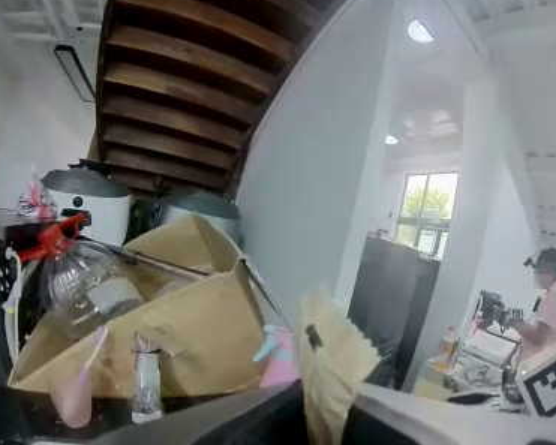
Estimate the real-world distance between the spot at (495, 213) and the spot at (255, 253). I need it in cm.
166.2

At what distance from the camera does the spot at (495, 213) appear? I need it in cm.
103.8

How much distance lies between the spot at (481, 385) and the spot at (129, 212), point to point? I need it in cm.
231.2

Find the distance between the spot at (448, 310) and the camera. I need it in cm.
106.5

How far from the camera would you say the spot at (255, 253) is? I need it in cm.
168.2

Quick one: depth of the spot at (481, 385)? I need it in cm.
71.9

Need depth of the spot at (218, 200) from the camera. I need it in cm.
149.4

